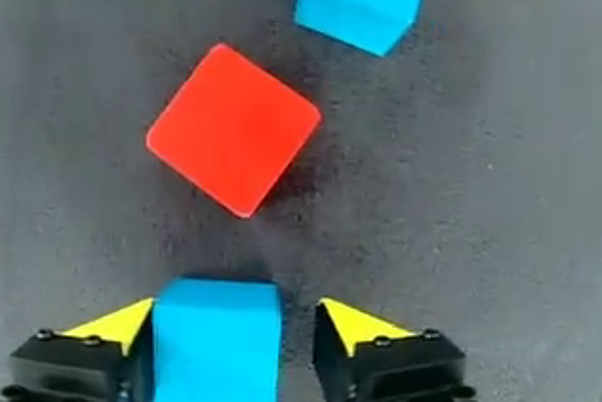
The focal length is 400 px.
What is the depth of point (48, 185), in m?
0.119
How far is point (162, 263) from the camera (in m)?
0.116
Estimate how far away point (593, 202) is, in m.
0.112
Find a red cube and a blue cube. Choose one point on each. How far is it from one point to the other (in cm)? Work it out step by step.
Red cube: at (235, 130), depth ≈ 8.8 cm
Blue cube: at (220, 347), depth ≈ 8.5 cm
Offset across the image ≈ 4.9 cm
Depth offset = 8.8 − 8.5 = 0.3 cm
Distance = √(offset across the image² + depth offset²) = √(4.9² + 0.3²) = 4.9 cm
